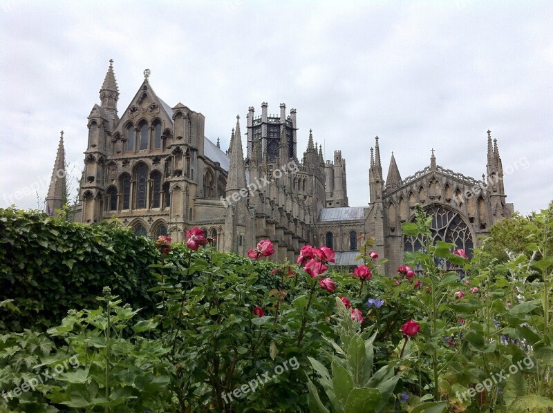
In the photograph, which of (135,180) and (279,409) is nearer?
(279,409)

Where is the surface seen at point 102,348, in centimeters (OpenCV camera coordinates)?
(-115, 94, 284)

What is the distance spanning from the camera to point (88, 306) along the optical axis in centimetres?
774

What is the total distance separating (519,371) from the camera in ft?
9.48

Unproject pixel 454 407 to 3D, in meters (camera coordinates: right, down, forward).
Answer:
(1.34, 1.52, 3.23)

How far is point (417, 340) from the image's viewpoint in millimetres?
3738

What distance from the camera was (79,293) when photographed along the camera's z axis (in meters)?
7.79

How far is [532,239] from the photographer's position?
163 inches

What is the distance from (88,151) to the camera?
31.4 m

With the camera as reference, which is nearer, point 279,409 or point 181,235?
point 279,409

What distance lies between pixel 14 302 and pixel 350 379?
21.2 feet

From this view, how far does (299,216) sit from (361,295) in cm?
4078

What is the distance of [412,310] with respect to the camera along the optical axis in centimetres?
411

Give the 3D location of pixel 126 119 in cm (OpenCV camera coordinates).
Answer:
(-1129, -660, 3244)

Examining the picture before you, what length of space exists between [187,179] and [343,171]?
5264 cm

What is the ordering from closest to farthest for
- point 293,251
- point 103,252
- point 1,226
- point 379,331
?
point 379,331 → point 1,226 → point 103,252 → point 293,251

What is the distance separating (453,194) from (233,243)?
2270 cm

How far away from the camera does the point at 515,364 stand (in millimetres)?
2922

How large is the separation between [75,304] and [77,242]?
1.12 metres

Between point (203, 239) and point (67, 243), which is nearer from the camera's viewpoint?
point (203, 239)

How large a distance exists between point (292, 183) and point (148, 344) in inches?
2284

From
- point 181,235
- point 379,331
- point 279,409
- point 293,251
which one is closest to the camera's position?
point 279,409

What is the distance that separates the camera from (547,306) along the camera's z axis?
3.06m
